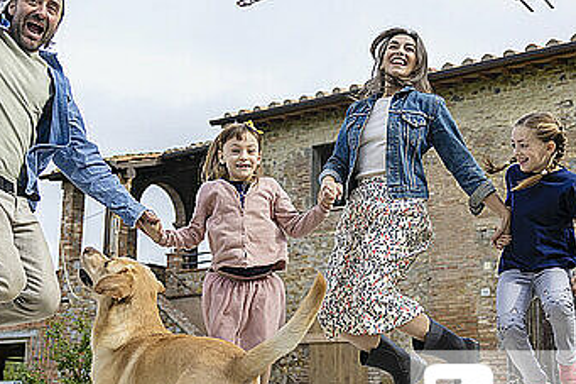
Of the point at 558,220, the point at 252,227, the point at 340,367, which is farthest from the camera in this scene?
the point at 340,367

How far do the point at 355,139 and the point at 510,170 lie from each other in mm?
801

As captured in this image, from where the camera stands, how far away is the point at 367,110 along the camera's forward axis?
14.9 feet

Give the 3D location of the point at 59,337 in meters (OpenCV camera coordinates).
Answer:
(-3.62, 2.31, 13.86)

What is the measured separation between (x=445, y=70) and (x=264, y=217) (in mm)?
9859

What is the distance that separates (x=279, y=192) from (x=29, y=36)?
1547mm

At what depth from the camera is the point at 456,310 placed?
14457 mm

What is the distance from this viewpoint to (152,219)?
4.71 m

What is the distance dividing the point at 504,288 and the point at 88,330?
36.1ft

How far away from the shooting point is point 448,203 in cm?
1352

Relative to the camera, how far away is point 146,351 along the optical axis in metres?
3.64

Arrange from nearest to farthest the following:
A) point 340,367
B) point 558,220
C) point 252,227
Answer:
point 558,220
point 252,227
point 340,367

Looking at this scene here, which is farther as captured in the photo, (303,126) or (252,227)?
(303,126)

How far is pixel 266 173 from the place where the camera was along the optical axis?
57.2 ft

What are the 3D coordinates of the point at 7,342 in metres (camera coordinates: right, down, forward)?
(-5.91, 3.17, 18.41)

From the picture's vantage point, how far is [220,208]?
4736mm

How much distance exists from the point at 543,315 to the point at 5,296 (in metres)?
2.44

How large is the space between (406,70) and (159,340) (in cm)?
192

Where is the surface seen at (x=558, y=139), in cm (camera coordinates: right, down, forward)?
(125, -24, 402)

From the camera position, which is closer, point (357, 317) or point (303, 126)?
point (357, 317)

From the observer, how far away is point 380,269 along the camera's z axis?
4151 millimetres

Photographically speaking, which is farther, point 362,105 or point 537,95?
point 537,95

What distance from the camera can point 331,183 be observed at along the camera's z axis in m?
4.34
